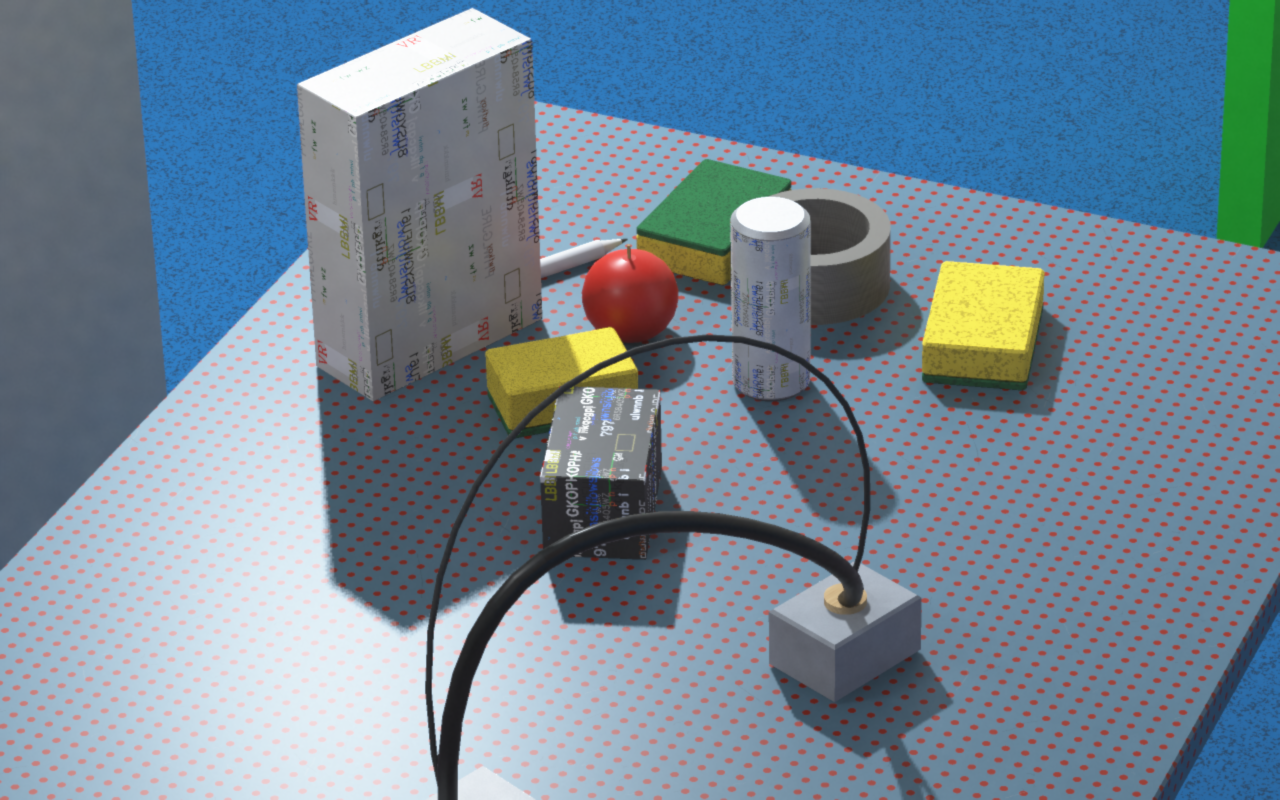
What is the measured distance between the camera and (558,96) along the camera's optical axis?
4941 mm

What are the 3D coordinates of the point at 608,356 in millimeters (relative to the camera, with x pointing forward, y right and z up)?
(3147, -21, 29)

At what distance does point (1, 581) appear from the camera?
300.6cm

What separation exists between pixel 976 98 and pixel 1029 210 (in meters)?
1.56

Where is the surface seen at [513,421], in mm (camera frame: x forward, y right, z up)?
(3125, -84, -14)

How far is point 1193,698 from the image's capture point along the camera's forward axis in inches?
113.23

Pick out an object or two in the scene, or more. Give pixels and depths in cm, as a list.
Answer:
- can (770, 296): 311.4 cm
- box (421, 202): 312.7 cm

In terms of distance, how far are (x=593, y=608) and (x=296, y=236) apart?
1797mm

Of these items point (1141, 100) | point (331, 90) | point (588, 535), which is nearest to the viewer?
point (588, 535)

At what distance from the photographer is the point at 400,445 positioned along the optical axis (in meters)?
3.13

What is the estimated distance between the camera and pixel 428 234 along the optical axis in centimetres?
314.5

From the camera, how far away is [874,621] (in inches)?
113.25

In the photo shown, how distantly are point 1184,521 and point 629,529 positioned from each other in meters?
0.54

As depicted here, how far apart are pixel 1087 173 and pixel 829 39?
0.39 metres

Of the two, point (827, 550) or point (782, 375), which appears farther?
point (782, 375)

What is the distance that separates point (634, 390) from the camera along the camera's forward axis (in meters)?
3.06

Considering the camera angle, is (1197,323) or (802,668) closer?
(802,668)

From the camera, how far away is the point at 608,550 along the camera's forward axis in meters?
3.01
